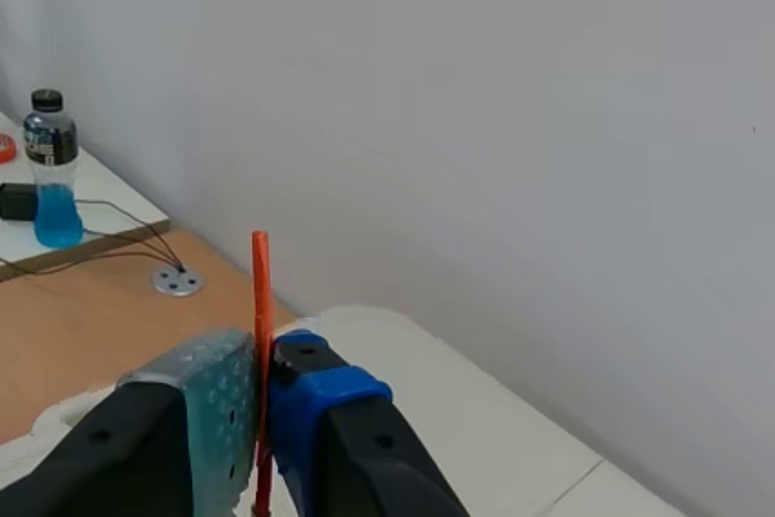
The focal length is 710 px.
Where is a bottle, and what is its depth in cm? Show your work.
Pixel: (49, 129)
Endpoints: (48, 89), (57, 246)
Apparent size = √((57 - 48)² + (246 - 89)²) = 157 px
Physical size ≈ 22.7 cm
Depth = focal length × physical size / apparent size = 710 × 22.7 / 157 = 102.7 cm
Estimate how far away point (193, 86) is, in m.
1.009
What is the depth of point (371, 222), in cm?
86.2
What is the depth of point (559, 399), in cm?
76.0
